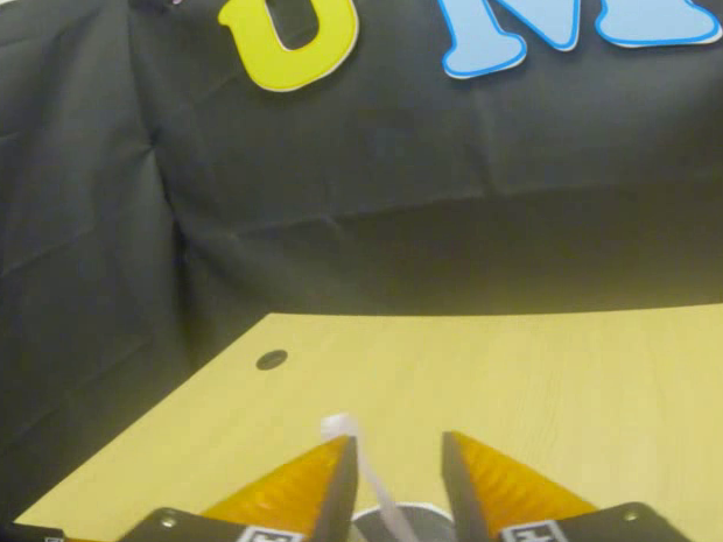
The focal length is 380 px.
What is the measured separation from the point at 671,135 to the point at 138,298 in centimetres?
107.2

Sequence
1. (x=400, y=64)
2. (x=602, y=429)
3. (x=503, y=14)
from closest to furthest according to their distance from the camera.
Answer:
(x=602, y=429)
(x=503, y=14)
(x=400, y=64)

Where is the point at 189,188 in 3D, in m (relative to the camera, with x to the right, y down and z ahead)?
(-0.413, -0.223, 0.811)

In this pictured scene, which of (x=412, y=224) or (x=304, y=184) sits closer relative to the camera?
(x=412, y=224)

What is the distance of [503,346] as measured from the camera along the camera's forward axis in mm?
429

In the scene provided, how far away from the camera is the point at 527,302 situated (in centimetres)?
50.1

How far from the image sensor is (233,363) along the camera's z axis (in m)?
0.59

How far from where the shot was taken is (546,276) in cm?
46.8

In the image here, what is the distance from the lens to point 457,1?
14.30 inches

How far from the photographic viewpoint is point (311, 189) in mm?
655

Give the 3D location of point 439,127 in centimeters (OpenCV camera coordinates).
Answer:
(10.3, -22.5, 47.6)

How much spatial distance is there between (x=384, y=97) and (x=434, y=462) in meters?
0.53

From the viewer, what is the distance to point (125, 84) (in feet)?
2.38

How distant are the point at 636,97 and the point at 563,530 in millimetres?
451

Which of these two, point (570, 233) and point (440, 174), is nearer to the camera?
point (570, 233)

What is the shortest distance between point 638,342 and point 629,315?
6.4cm

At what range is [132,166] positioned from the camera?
2.569 ft

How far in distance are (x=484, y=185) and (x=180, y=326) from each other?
0.79m

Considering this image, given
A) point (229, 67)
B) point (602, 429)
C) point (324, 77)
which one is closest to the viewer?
point (602, 429)

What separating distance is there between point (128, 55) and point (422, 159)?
35.38 inches

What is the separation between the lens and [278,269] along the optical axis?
2.567ft

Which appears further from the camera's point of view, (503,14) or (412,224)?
(412,224)

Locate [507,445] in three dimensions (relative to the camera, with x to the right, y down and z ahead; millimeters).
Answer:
(125, 174, 277)
